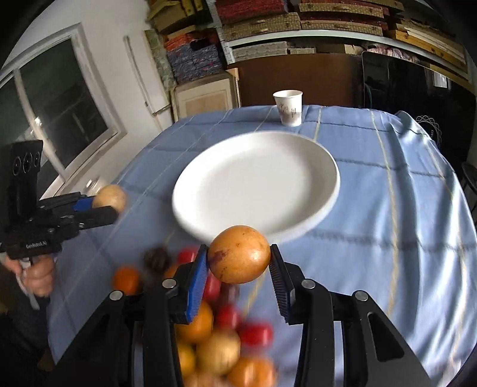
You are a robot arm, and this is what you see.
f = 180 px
Operator: Width of the orange-yellow fruit please. (in centimeters)
Robot: about 3.8 centimetres
Operator: In the actual world, the orange-yellow fruit at [238, 257] is how far from the white plate at [256, 182] in centimeters?
Robot: about 21.1 centimetres
